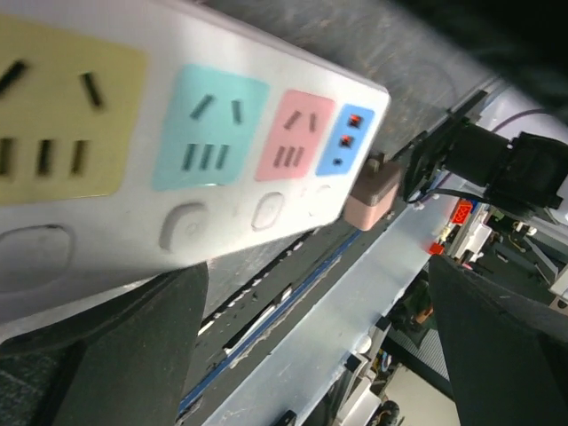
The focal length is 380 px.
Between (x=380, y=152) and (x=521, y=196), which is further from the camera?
(x=521, y=196)

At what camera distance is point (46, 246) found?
87mm

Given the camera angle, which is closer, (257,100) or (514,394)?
(514,394)

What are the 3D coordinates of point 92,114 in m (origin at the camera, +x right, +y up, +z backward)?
(-0.037, 0.019, -0.078)

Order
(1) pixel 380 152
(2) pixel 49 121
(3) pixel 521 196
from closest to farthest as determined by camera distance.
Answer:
(2) pixel 49 121, (1) pixel 380 152, (3) pixel 521 196

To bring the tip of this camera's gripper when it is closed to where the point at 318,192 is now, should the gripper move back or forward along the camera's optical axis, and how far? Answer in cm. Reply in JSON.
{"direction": "forward", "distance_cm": 3.2}

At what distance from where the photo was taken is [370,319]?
27.97 inches

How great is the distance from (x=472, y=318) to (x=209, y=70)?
0.09 m

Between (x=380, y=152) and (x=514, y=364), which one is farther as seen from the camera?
(x=380, y=152)

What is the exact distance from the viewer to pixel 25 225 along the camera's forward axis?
8.1 centimetres

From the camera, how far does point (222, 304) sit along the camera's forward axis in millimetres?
234

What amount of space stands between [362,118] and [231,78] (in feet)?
0.30

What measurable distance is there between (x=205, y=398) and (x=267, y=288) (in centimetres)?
9.0

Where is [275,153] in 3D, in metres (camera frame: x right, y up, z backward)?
(-0.003, 0.021, -0.136)

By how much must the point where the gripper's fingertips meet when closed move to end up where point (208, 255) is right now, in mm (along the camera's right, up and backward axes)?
(-39, 4, 11)

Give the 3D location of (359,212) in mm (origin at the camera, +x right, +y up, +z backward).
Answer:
(58, 0, -286)

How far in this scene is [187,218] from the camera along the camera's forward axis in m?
0.12

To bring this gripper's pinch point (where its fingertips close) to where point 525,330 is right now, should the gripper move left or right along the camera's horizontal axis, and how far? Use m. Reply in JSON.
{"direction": "right", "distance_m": 0.037}

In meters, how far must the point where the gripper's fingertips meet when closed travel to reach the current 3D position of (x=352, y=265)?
0.27

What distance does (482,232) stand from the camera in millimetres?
1386

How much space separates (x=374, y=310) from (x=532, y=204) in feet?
1.25

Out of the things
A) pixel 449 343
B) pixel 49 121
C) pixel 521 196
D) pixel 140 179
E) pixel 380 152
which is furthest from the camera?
pixel 521 196

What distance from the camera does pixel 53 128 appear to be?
74mm

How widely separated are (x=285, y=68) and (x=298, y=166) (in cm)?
4.5

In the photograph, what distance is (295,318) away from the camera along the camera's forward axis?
0.34 meters

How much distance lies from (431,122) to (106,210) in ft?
1.16

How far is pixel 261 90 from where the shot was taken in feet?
0.37
